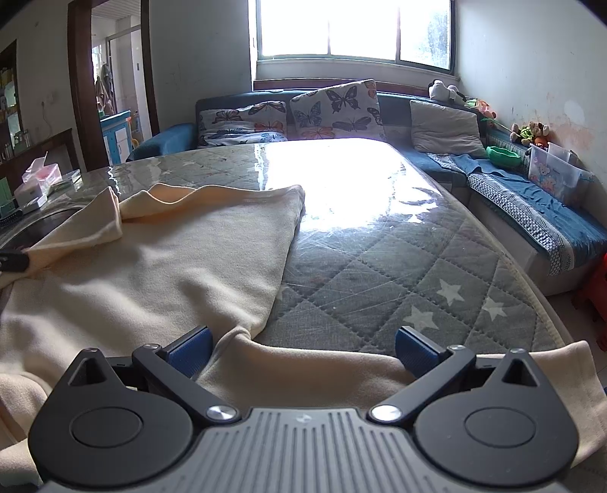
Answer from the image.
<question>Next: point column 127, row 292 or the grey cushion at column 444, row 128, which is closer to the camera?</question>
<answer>point column 127, row 292</answer>
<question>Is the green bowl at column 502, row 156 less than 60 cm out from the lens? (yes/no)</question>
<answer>no</answer>
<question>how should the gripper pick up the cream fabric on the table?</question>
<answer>pinch a raised fold and lift gently</answer>
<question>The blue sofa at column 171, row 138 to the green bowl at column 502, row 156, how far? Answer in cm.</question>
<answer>209.4</answer>
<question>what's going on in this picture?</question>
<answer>a robot gripper is in front of a cream piece of clothing or cloth on a table, with a blue sofa, cushions and soft toys by a window behind it.</answer>
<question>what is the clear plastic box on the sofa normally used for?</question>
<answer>storing small things</answer>
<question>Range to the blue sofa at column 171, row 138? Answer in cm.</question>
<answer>134.5</answer>
